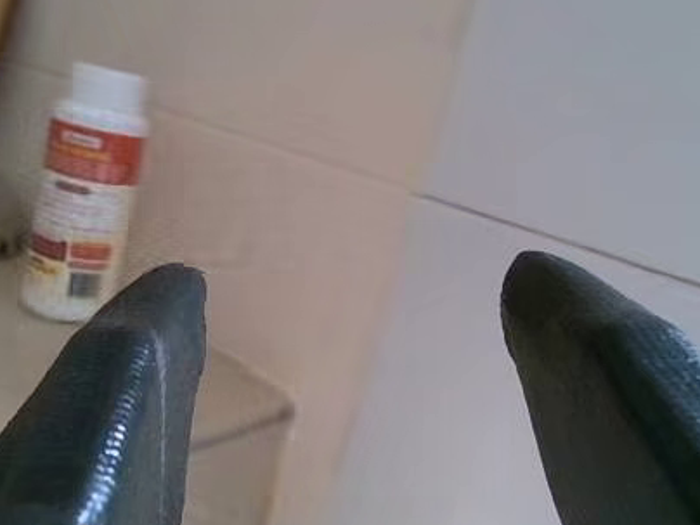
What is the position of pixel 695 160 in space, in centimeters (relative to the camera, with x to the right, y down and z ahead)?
(13.1, -3.9, 27.6)

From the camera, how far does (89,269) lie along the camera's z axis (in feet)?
1.219

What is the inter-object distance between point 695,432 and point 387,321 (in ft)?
0.939

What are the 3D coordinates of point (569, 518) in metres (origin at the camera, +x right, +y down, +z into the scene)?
(0.025, 0.029, 0.084)

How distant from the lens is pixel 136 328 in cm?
7.2

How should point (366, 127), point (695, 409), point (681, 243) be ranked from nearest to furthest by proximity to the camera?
point (695, 409)
point (681, 243)
point (366, 127)

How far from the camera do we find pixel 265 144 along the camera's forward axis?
0.387 metres

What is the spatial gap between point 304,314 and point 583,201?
15.3 centimetres

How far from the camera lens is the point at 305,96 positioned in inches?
14.72

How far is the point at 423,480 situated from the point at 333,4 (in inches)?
9.58

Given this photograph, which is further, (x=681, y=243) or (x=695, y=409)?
(x=681, y=243)

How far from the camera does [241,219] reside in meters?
0.396

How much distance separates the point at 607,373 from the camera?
72 mm

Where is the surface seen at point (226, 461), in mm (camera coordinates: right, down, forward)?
(-61, 96, 339)

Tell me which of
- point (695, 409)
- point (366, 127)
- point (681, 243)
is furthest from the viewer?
point (366, 127)

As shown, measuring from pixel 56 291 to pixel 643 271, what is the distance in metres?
0.287

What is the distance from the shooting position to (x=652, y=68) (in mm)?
284

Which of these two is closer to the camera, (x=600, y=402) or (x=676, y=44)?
(x=600, y=402)

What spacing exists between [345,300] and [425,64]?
0.123 meters

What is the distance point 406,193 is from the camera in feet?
1.122

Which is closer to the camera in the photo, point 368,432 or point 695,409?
point 695,409

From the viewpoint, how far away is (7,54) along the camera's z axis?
500 millimetres

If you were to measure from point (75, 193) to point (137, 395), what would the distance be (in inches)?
12.85
